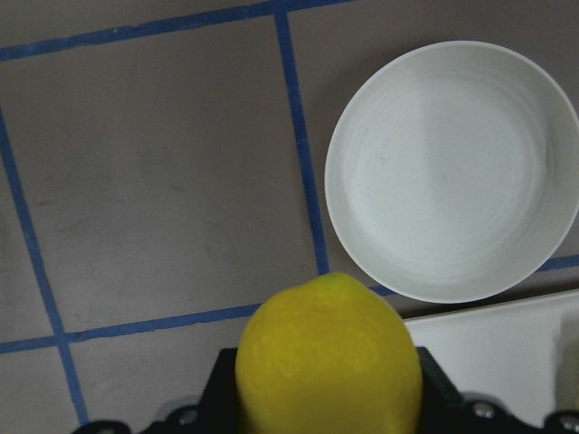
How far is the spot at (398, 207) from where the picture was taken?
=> around 34.6 cm
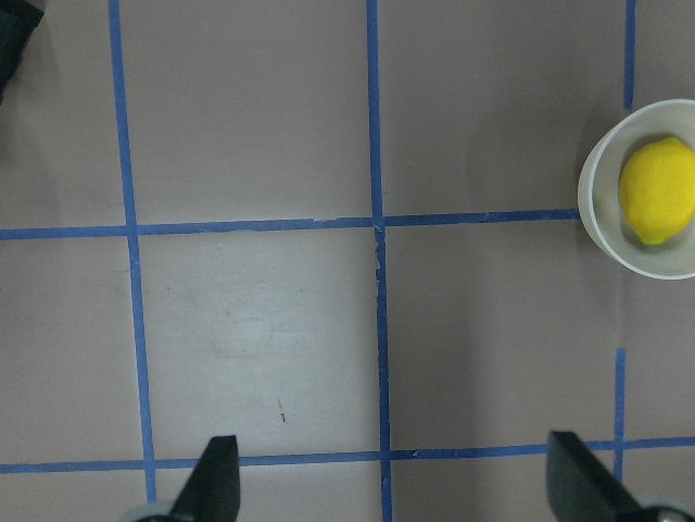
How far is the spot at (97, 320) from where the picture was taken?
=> around 49.3 cm
